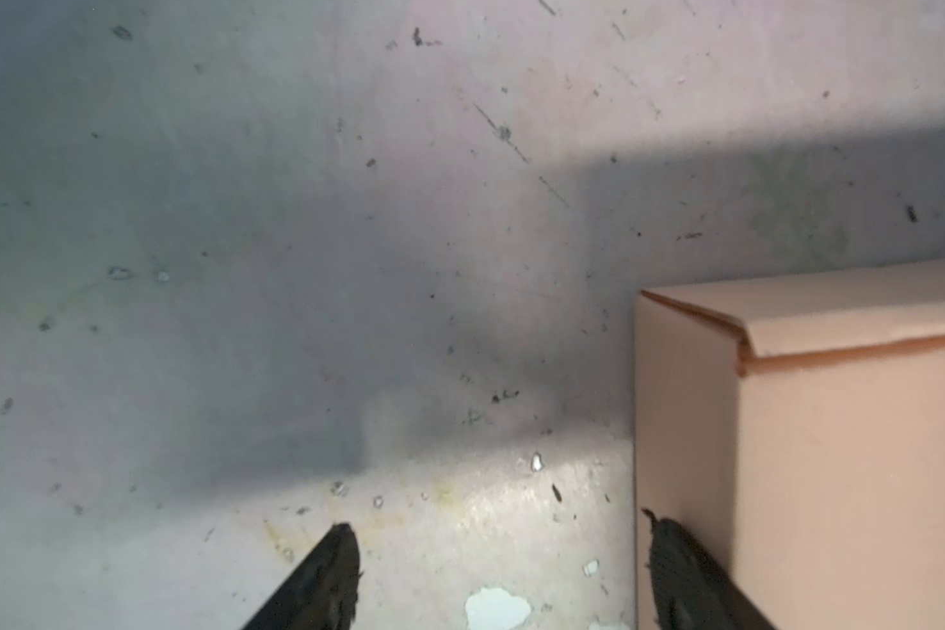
To land the fingertips on the box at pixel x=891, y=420, translate the gripper 0.070 m right, 0.032 m up and 0.003 m back.
